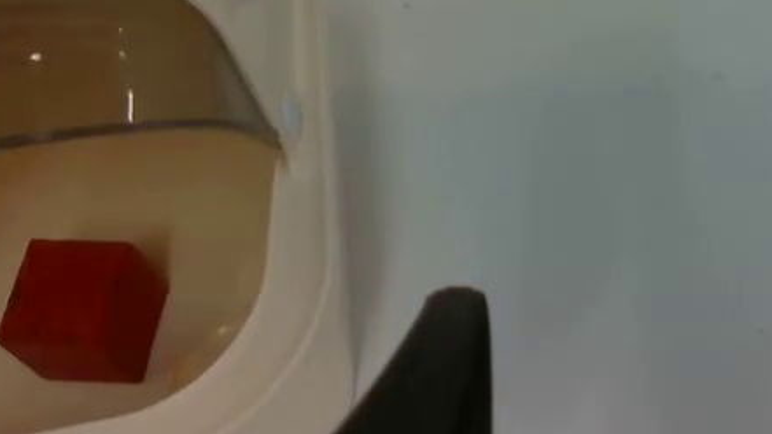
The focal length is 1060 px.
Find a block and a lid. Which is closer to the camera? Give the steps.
Block: at (83, 310), depth ≈ 48.2 cm
Lid: at (121, 62), depth ≈ 34.5 cm
Comparison: 34.5 < 48.2
Closer: lid
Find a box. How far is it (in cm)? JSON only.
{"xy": [314, 202], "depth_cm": 40.5}
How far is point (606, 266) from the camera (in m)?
0.531
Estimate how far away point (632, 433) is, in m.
0.483
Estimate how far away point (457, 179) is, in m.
0.566
